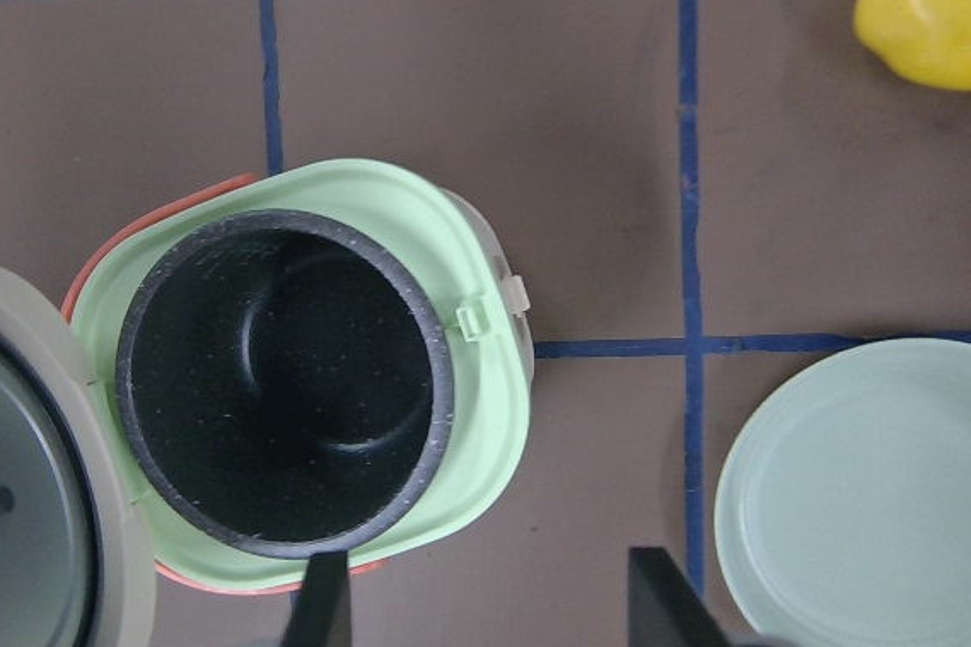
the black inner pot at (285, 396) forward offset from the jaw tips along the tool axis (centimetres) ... 27.0
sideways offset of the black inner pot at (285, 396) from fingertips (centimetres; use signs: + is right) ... -9.1
